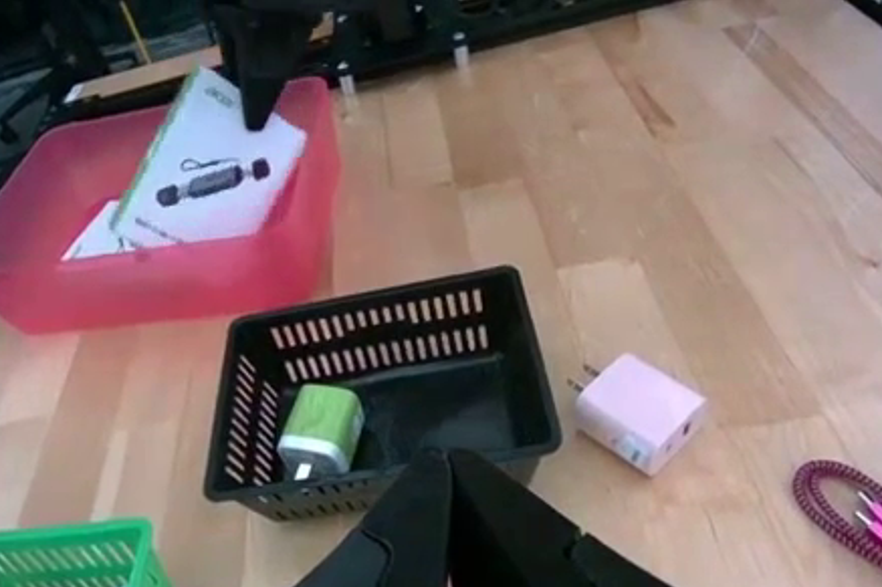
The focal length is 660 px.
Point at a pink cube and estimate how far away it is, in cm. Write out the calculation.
Position in the image: (642, 412)
Edge pixels: (590, 379), (686, 443)
Span in the image = √((686 − 590)² + (443 − 379)²) = 115 px
Actual span ≈ 5.0 cm
Depth = focal length × actual span / span in the image = 660 × 5.0 / 115 = 28.7 cm
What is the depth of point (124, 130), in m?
0.539
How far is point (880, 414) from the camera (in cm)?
29.1
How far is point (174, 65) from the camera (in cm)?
74.0
